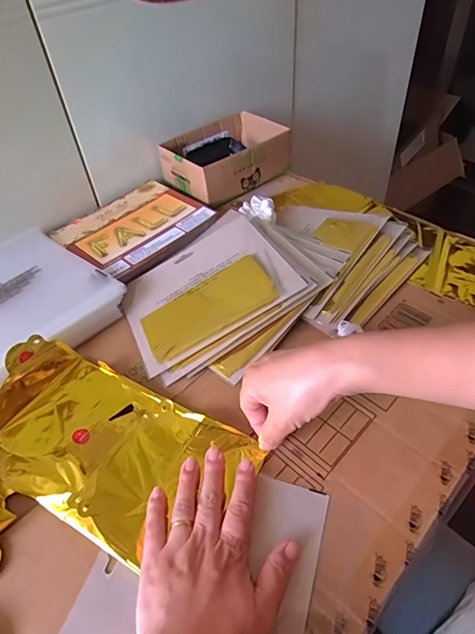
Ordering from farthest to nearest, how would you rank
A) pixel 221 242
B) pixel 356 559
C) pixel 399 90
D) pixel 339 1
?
pixel 399 90 → pixel 339 1 → pixel 221 242 → pixel 356 559

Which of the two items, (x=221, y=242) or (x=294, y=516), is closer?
(x=294, y=516)

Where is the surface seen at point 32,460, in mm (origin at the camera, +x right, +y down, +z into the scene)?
(-192, 135, 403)

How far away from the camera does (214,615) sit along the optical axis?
278 mm

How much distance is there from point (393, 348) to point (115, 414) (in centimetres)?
26.9

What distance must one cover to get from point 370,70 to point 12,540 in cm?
146.6

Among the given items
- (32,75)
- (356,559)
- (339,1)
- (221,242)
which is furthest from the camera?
(339,1)

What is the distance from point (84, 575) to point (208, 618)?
11.9 centimetres

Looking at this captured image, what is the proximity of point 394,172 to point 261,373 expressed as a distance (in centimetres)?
164.5

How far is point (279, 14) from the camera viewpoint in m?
0.790

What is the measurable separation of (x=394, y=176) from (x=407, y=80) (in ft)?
1.614

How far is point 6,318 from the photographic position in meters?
0.513

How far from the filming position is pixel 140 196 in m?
0.696

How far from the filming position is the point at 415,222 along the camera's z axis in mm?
630

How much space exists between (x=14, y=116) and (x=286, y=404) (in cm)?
64.1

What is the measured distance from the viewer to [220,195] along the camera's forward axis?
68.9 centimetres

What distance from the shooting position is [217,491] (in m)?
0.361

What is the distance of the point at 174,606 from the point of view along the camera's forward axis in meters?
0.283

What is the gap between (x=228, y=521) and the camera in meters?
0.337

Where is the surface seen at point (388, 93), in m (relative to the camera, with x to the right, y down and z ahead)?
(0.482, -0.715, 1.373)

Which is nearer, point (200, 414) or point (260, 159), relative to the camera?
point (200, 414)

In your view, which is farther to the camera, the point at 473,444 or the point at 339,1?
the point at 339,1

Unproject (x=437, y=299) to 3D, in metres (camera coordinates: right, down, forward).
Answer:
(0.243, -0.021, 0.521)
